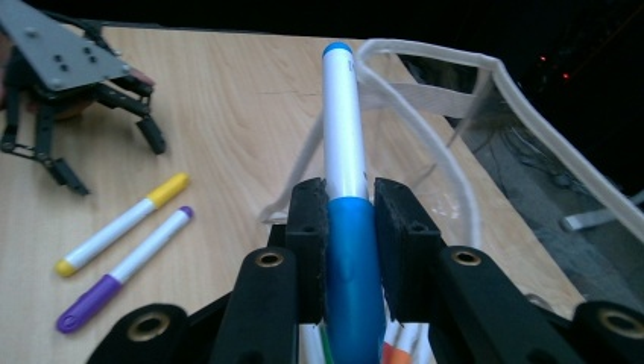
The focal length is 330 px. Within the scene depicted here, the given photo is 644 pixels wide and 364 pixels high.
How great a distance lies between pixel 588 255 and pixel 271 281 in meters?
1.810

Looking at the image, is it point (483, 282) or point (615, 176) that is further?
point (615, 176)

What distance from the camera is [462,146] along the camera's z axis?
0.534 meters

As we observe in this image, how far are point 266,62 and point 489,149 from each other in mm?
1504

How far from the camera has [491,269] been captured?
2.65 inches

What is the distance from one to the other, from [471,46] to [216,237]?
61.39 inches

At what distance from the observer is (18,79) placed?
27.0 centimetres

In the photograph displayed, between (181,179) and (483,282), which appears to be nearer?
(483,282)

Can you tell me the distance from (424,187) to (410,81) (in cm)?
25.3

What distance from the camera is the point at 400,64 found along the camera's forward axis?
63.6cm

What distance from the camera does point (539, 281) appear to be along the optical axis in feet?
1.343

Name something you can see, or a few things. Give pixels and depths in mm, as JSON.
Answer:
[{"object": "blue marker", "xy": [344, 166], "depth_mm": 118}]

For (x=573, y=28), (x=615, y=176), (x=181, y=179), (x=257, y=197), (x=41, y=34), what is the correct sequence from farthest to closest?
(x=615, y=176), (x=573, y=28), (x=257, y=197), (x=181, y=179), (x=41, y=34)

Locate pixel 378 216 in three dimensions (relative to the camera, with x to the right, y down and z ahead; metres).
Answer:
(0.017, 0.010, 0.096)

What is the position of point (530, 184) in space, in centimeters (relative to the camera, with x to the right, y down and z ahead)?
(102.9, 0.4, 160.5)

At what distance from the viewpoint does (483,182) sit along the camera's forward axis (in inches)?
19.44

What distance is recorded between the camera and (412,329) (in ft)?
1.024

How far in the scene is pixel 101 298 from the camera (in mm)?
258
